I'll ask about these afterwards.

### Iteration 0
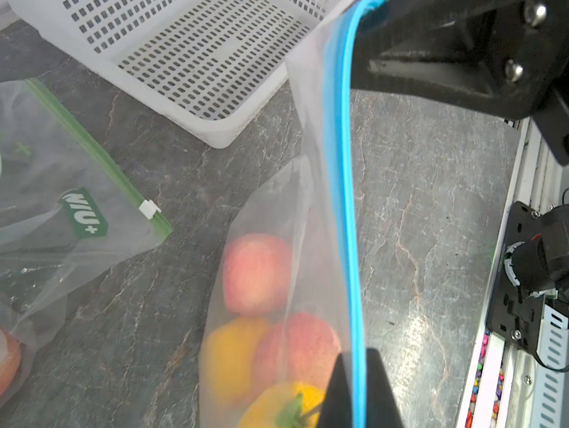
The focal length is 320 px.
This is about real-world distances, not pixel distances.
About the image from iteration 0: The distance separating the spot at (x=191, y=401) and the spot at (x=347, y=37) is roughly 36 cm.
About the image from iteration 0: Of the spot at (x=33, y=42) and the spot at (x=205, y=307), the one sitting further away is the spot at (x=33, y=42).

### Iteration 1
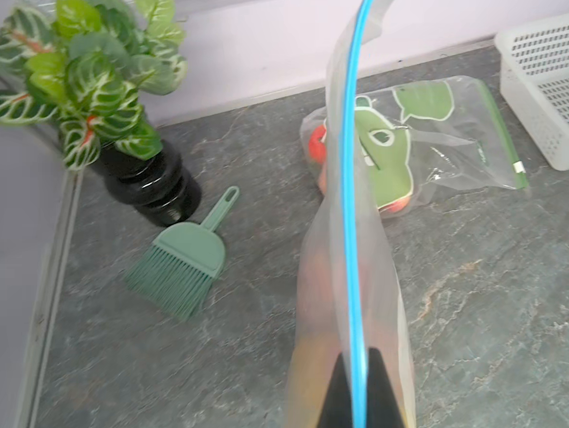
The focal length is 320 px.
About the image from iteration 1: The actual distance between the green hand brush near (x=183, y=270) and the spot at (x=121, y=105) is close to 24 cm.
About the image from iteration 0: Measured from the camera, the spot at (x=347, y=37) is 7 cm away.
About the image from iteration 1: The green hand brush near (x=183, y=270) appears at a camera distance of 52 cm.
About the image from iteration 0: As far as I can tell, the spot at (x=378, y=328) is 38 cm from the camera.
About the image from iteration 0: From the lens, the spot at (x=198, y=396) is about 35 cm away.
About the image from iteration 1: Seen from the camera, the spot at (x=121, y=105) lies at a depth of 36 cm.
